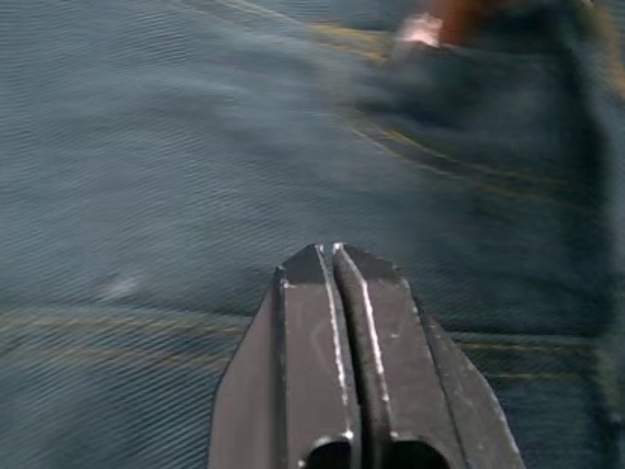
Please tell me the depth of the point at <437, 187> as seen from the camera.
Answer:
0.131 m
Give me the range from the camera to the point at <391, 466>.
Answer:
0.062 m
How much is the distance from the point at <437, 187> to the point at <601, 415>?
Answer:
0.054 m
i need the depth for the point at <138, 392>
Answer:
0.096 m
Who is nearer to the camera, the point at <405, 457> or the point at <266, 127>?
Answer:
the point at <405, 457>
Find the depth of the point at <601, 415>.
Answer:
0.105 m
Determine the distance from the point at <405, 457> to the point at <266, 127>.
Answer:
0.080 m
